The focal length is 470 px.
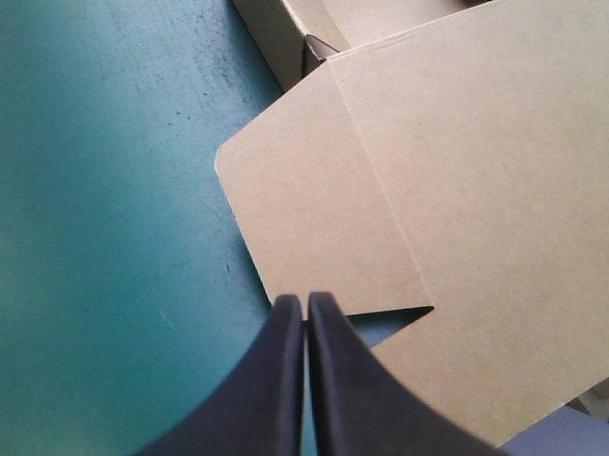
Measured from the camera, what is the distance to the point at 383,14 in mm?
468

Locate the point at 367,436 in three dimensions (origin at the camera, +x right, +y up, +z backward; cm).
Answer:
(0.9, -3.0, -6.1)

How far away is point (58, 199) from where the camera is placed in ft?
1.216

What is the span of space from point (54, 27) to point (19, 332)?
28.6 cm

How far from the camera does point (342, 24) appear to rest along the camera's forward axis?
460mm

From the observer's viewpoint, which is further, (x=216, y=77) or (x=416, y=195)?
(x=216, y=77)

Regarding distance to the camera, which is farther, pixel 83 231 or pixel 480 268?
pixel 83 231

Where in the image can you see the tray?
(304,37)

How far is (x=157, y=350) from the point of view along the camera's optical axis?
32.5 centimetres

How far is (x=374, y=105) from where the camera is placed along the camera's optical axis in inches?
10.58

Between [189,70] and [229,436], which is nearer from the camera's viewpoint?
[229,436]

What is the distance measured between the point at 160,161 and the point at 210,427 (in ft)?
1.135

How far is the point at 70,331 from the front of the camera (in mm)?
328

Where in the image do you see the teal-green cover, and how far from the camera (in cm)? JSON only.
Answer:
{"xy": [114, 238], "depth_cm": 35.8}

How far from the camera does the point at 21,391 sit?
1.017ft

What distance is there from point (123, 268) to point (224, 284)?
0.075m

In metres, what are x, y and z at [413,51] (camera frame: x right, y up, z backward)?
(0.066, 0.089, -0.276)

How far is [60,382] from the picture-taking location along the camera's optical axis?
31.3 cm

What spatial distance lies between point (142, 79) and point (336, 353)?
1.295ft
